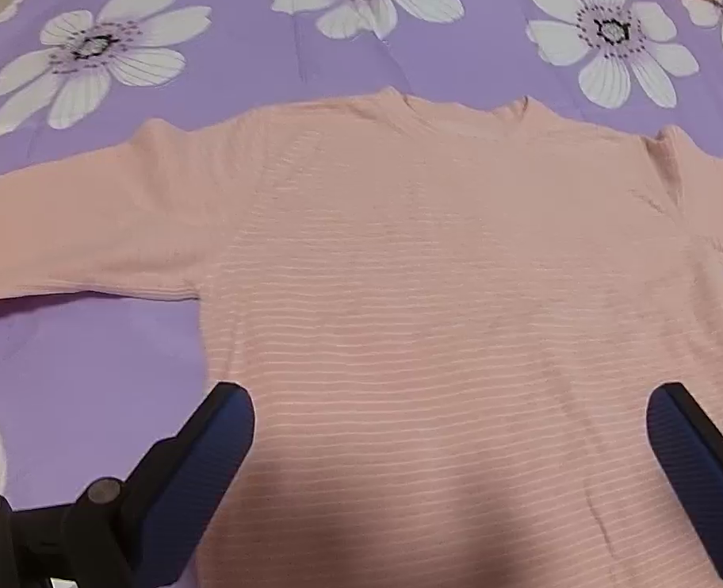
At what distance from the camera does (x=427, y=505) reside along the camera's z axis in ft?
0.697

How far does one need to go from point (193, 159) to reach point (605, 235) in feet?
0.969

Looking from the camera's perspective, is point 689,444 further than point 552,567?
No

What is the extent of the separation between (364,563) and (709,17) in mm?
799

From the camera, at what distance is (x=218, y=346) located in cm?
24.8

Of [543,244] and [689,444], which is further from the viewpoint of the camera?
[543,244]

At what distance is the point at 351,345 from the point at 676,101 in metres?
0.444

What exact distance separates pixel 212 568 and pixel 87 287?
0.546ft

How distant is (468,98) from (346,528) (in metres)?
0.351

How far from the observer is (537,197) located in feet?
1.070

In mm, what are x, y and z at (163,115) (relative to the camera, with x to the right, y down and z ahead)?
(-165, -137, 352)

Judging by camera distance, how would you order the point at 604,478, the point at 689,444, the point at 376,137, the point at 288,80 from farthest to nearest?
1. the point at 288,80
2. the point at 376,137
3. the point at 604,478
4. the point at 689,444

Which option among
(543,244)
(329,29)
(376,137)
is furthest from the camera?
(329,29)

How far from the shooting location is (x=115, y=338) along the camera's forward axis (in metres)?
0.250

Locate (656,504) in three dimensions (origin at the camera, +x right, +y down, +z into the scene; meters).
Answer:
(0.153, 0.120, 0.211)

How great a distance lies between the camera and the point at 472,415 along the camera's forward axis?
23.9 cm

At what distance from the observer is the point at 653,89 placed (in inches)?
16.68

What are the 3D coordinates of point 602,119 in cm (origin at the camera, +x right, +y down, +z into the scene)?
(22.6, -16.6, 40.1)

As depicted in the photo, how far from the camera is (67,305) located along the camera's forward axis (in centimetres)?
25.7

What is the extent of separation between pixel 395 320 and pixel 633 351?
14.8 cm

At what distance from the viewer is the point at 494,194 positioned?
323mm

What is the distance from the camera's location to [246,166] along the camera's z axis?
32.1cm

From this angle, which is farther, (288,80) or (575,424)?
(288,80)
